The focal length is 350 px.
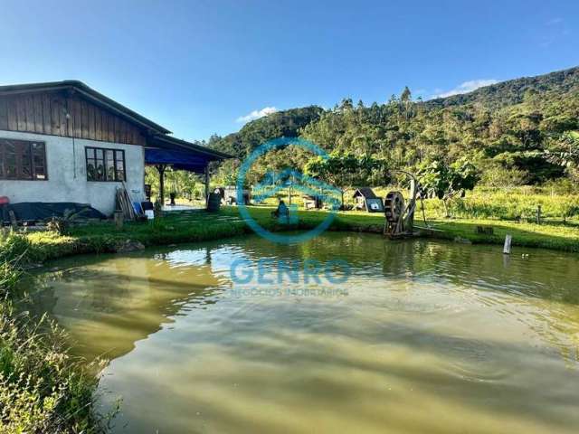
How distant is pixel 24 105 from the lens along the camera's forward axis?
11852 mm

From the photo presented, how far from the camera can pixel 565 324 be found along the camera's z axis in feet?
17.9

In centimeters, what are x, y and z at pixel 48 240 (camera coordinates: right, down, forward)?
(-651, 62, 942)

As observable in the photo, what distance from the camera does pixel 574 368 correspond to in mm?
4098

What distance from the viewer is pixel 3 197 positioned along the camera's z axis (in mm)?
11547

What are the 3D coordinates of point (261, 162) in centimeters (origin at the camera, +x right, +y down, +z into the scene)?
(-417, -827, 5272)

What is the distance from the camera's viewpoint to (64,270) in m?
8.15

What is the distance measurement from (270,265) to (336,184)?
2370 cm

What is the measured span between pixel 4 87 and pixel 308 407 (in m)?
13.0

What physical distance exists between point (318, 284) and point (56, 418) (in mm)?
5508

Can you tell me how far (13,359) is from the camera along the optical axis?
9.46 ft

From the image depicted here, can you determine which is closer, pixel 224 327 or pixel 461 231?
pixel 224 327

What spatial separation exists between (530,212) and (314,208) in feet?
44.3

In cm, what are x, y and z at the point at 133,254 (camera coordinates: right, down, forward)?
(-454, 109, 1016)

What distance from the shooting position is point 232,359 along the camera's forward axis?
4168mm

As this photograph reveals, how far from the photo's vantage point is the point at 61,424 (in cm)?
250

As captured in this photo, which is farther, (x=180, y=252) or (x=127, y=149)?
(x=127, y=149)

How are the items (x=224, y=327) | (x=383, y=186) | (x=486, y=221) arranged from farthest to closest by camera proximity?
(x=383, y=186), (x=486, y=221), (x=224, y=327)

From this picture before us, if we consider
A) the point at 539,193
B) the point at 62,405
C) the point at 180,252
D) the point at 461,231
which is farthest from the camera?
the point at 539,193

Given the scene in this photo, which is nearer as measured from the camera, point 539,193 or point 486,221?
point 486,221

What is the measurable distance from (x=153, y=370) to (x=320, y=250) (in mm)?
8206

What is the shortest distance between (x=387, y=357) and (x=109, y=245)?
885cm

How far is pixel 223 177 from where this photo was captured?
48562 millimetres
